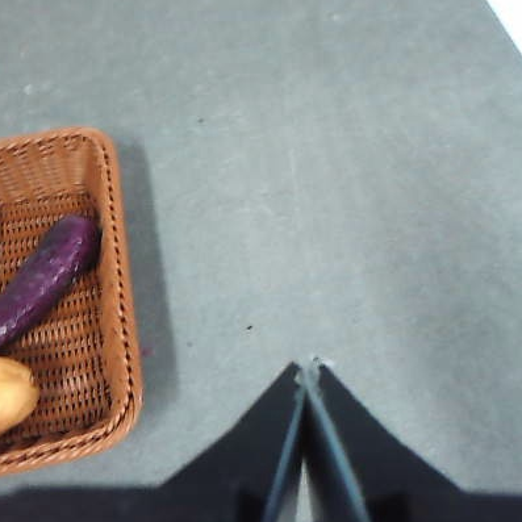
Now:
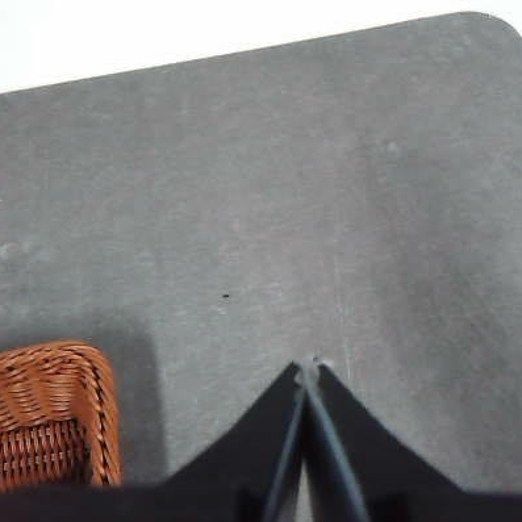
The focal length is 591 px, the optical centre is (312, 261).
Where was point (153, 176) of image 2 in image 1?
[143, 39]
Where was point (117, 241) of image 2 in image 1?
[116, 83]
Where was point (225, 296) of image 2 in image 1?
[200, 120]
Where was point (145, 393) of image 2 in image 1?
[139, 182]
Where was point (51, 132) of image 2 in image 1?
[62, 7]
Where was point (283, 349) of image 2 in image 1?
[243, 155]
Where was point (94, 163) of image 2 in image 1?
[96, 29]
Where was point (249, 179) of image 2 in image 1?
[219, 41]
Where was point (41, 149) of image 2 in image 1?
[54, 19]
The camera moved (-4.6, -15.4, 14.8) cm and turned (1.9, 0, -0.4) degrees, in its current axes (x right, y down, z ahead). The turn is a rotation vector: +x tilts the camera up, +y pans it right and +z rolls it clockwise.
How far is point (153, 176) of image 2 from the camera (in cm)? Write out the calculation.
In image 1: (143, 39)
Lens distortion: small
Corrected for the turn = (143, 39) rotated by (-1.9, 0, 0.4) degrees = (146, 60)
Shift in y = 60 - 176 = -116 px
Pixels from centre = 60 - 261 = -201 px
Depth = (focal length * move down - pixels from centre * move ahead) / shift = (591 * (-15.4) - (-201) * 14.8) / (-116) = (-9101.4 - (-2974.8)) / (-116) = -6126.6 / (-116) = 52.8 cm
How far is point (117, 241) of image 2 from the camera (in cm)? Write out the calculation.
In image 1: (116, 83)
Lens distortion: small
Corrected for the turn = (116, 83) rotated by (-1.9, 0, 0.4) degrees = (119, 103)
Shift in y = 103 - 241 = -138 px
Pixels from centre = 103 - 261 = -158 px
Depth = (focal length * move down - pixels from centre * move ahead) / shift = (591 * (-15.4) - (-158) * 14.8) / (-138) = (-9101.4 - (-2338.4)) / (-138) = -6763 / (-138) = 49.0 cm
